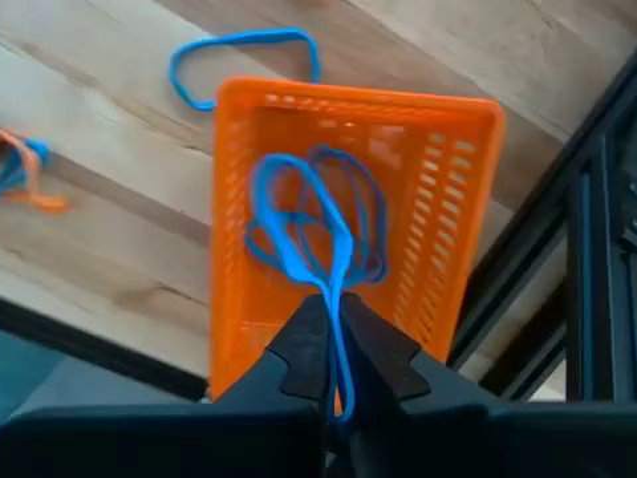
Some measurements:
Distance of the black frame rail at 605,266 from the lens? 18.7 cm
does point 17,276 exceed 50 cm in distance from the camera
(Y/N) N
Between point 166,393 and point 296,194, which is at greater depth? Point 166,393
So how far is point 296,194 from the black frame rail at 605,266? 14.4 cm
What is the depth value of point 393,203? 23.8 cm
